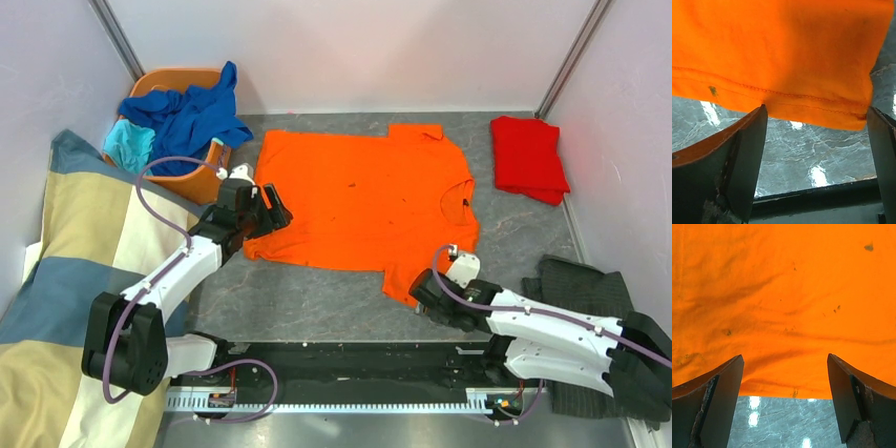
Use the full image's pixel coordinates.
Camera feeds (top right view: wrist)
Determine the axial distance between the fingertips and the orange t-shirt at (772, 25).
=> 0.032 meters
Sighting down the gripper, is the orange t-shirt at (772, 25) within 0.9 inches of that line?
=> no
